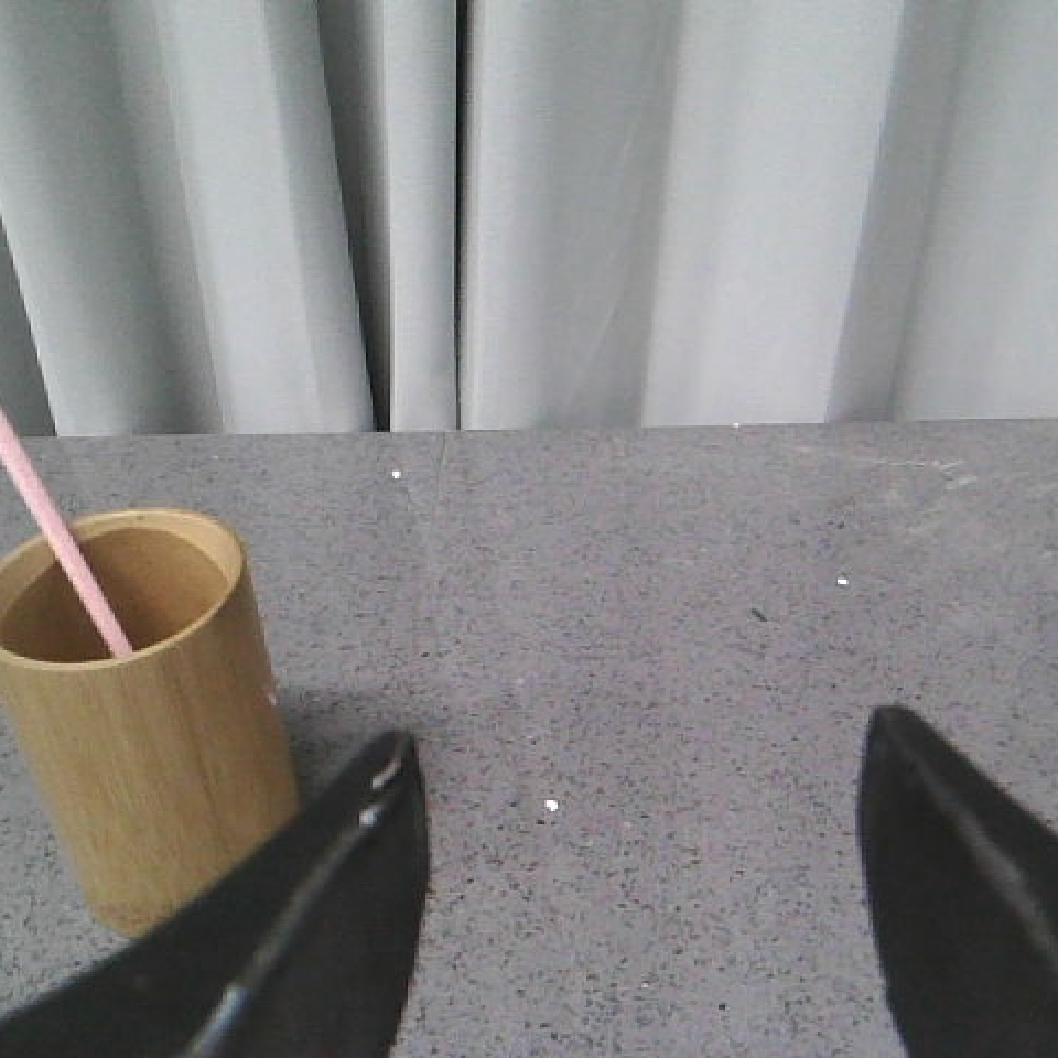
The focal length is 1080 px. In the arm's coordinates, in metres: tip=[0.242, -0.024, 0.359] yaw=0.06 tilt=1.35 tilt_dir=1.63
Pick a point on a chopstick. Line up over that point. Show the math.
Chopstick: at (27, 490)
Spot straight below the gripper: below the picture
Offset right in the picture ≈ -0.200 m
Offset up in the picture ≈ 0.216 m
Picture right, in the arm's axes = (cos(yaw), sin(yaw)) = (cos(0.06), sin(0.06)) = (0.998, 0.060)
Picture up, in the arm's axes = (-sin(yaw), cos(yaw)) = (-0.060, 0.998)
Move = offset right × picture right + offset up × picture up = -0.200 × (0.998, 0.060) + 0.216 × (-0.060, 0.998) = (-0.213, 0.204) m
New position = tip + move = (0.242, -0.024) + (-0.213, 0.204) = (0.029, 0.180) m
Distance to move = √((-0.213)² + 0.204²) = 0.295 m
Lined up already (within 0.02 m)? 0.295 ≥ 0.02, so no
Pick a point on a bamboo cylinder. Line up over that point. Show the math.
Bamboo cylinder: at (135, 717)
Spot straight below the gripper: below the picture
Offset right in the picture ≈ -0.153 m
Offset up in the picture ≈ 0.152 m
Picture right, in the arm's axes = (cos(yaw), sin(yaw)) = (cos(0.06), sin(0.06)) = (0.998, 0.060)
Picture up, in the arm's axes = (-sin(yaw), cos(yaw)) = (-0.060, 0.998)
Move = offset right × picture right + offset up × picture up = -0.153 × (0.998, 0.060) + 0.152 × (-0.060, 0.998) = (-0.162, 0.143) m
New position = tip + move = (0.242, -0.024) + (-0.162, 0.143) = (0.080, 0.119) m
Distance to move = √((-0.162)² + 0.143²) = 0.216 m
Lined up already (within 0.02 m)? 0.216 ≥ 0.02, so no
